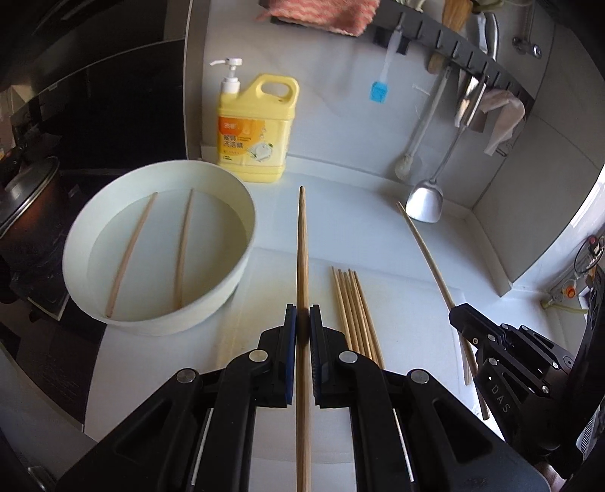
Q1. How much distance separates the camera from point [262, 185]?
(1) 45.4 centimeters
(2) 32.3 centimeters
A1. 1

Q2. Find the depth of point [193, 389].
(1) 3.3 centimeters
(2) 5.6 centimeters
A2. 2

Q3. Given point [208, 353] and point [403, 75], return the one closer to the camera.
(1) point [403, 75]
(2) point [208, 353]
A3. 2

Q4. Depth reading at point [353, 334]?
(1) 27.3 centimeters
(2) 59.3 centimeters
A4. 1

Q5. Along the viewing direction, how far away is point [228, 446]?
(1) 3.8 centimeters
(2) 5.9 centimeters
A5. 1

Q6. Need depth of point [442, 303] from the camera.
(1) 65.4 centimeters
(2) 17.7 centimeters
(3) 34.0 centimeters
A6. 3

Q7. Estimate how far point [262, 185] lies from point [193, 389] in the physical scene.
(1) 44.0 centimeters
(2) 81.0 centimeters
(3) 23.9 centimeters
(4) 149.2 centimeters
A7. 1

